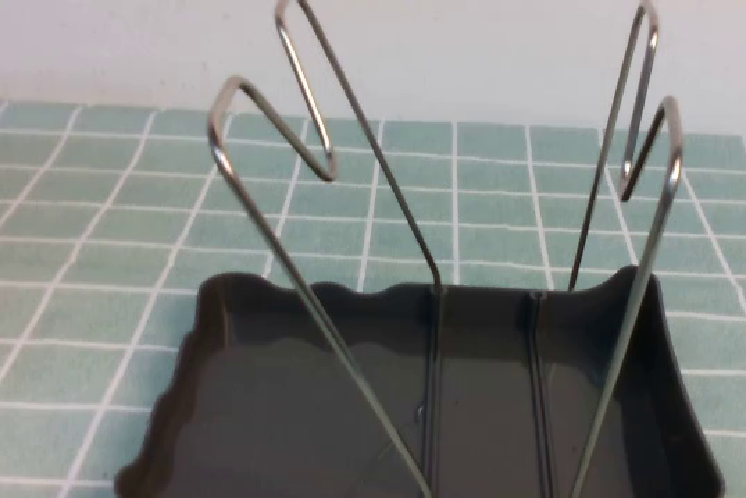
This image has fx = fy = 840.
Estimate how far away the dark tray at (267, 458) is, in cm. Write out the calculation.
True size ≈ 21.5 cm
Opposite edges: (163, 395), (697, 425)
Size in pixels = √((697 - 163)² + (425 - 395)²) = 535 px
Distance = focal length · true size / size in pixels = 840 · 21.5 / 535 = 33.8 cm
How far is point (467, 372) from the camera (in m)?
0.390
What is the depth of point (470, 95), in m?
0.580
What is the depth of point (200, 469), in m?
0.335
